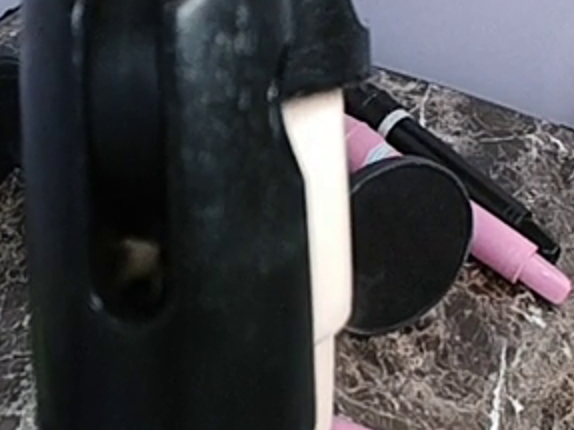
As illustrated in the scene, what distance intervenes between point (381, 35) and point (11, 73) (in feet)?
1.454

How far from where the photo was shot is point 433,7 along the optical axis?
0.714 m

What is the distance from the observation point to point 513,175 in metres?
0.580

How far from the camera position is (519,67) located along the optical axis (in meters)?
0.716

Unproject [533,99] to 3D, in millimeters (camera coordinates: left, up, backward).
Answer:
(-277, 130, -732)

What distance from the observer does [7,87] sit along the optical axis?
17.54 inches

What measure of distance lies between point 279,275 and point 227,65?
1.8 cm

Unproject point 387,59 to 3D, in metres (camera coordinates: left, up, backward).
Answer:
(-0.117, 0.178, -0.772)

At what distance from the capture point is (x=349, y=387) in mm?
394

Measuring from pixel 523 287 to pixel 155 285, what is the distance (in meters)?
0.460

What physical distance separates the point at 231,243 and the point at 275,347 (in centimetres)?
1.0

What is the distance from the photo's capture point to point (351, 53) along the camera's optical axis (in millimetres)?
72

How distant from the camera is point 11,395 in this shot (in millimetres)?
358

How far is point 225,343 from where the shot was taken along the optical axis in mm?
55

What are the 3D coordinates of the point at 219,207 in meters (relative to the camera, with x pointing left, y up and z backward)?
(0.005, 0.001, -0.053)

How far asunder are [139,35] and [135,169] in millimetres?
10

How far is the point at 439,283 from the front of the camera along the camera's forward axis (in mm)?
425

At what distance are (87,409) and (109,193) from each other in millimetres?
19
